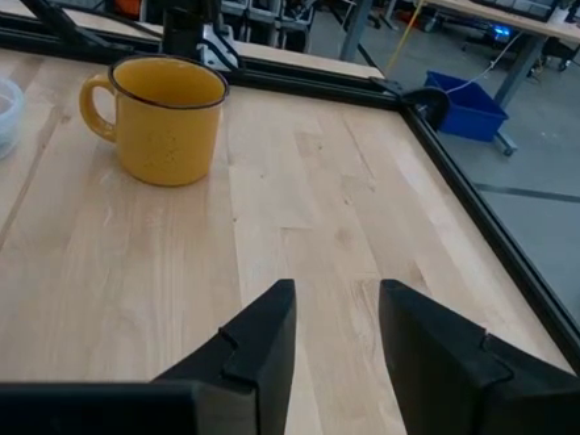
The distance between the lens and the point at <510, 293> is 0.44m.
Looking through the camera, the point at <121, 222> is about 0.38m away.
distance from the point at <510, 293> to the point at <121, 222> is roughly 0.39m
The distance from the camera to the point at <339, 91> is 0.69m.
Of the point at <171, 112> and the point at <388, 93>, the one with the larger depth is the point at <388, 93>.
